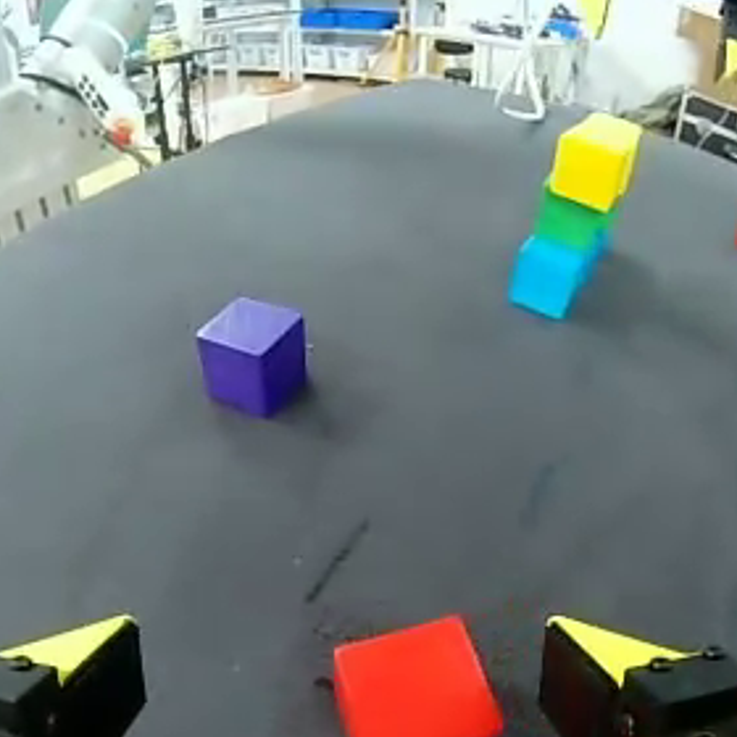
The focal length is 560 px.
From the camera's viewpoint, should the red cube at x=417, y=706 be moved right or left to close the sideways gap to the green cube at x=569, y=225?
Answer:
right
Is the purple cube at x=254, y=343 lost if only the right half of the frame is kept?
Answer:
yes
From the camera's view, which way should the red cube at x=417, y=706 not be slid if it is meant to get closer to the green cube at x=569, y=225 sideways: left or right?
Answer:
left
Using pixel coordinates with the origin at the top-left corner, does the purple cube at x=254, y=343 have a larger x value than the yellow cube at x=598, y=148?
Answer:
no
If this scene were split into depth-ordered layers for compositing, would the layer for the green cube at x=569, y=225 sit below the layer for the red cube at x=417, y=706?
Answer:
yes
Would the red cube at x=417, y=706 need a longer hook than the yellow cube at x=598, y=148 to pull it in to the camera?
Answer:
no
